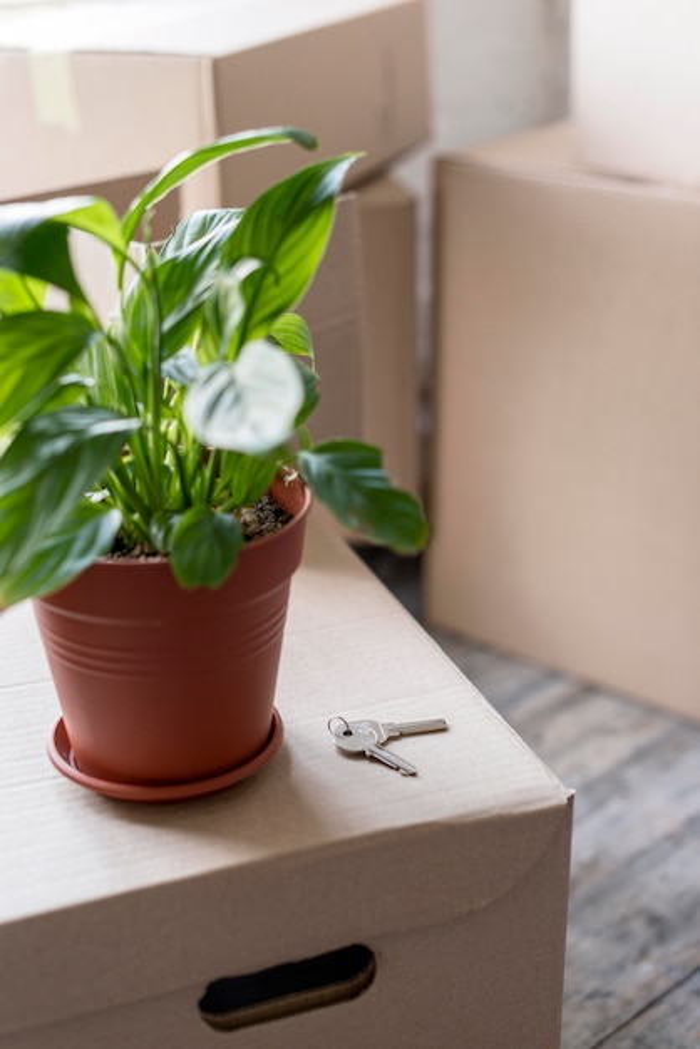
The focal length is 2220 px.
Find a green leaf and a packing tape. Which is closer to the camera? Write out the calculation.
Green leaf: at (205, 160), depth ≈ 113.1 cm
Packing tape: at (54, 91), depth ≈ 158.4 cm
Comparison: 113.1 < 158.4
Closer: green leaf
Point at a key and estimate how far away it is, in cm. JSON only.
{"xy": [401, 728], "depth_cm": 124.8}
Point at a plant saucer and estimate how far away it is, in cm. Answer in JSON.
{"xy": [158, 790], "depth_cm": 118.4}
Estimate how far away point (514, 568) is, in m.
1.871
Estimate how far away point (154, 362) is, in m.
1.105
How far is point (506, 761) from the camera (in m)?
1.226
